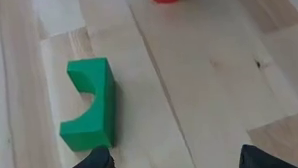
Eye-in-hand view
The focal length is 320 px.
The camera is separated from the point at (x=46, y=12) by 31.6 cm.
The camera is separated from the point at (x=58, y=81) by 26.8 cm.
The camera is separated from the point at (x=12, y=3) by 32.9 cm.
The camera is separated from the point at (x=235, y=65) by 25.7 cm.
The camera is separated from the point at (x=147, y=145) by 22.7 cm.
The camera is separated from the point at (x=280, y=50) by 26.0 cm.
